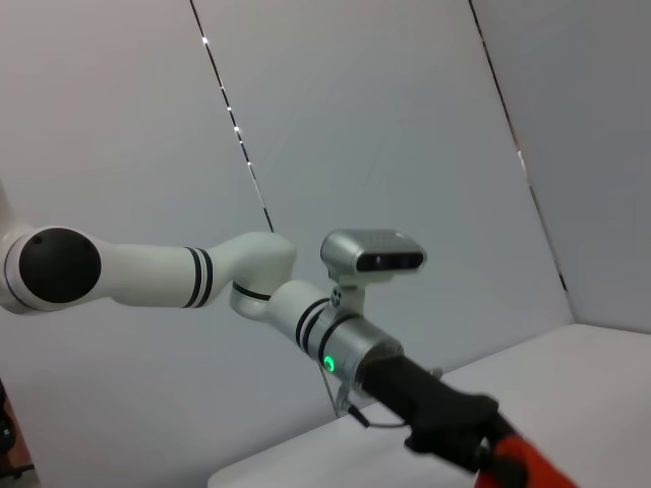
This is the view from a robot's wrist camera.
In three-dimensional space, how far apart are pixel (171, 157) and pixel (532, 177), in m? 0.546 m
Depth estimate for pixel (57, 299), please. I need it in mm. Around 501 mm.
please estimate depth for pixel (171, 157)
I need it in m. The depth is 0.862 m.
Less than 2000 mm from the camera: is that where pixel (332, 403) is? yes
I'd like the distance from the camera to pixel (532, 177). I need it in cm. That's 96.3 cm.
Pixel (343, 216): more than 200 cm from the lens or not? no
